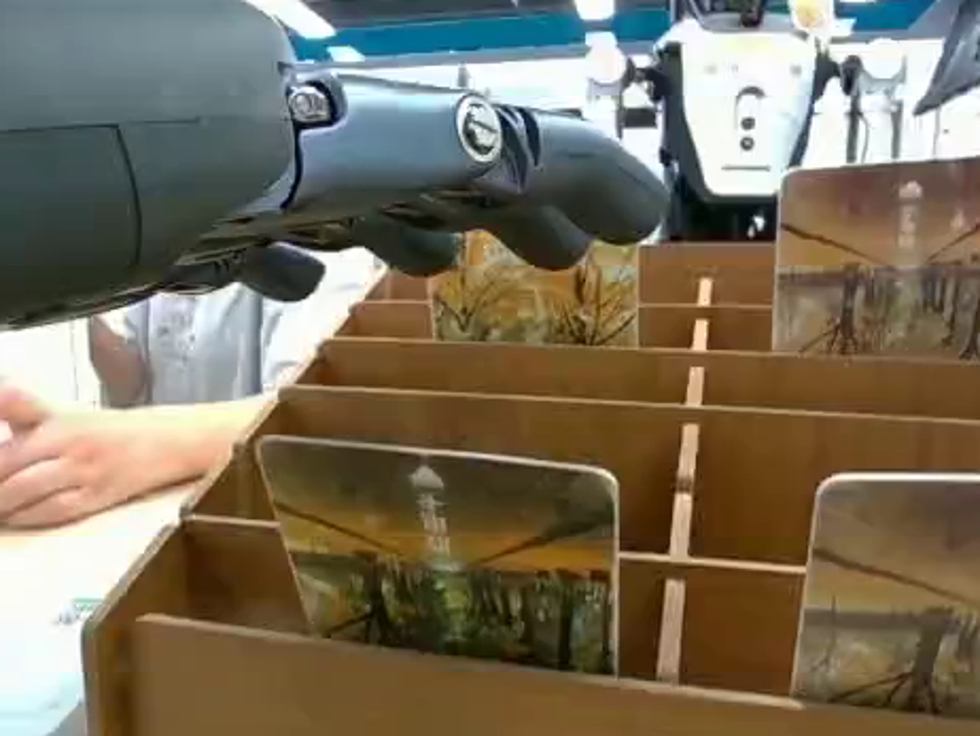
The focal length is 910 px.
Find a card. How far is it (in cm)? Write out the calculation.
Position in the image: (913, 236)
Opposite edges: (910, 355), (917, 162)
Size in the image = √((917 − 910)² + (355 − 162)²) = 193 px
Actual size ≈ 4.0 cm
Depth = focal length × actual size ÷ size in the image = 910 × 4.0 ÷ 193 = 18.9 cm
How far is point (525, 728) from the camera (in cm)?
13.3
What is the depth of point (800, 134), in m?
1.680
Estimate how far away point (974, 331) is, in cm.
18.9
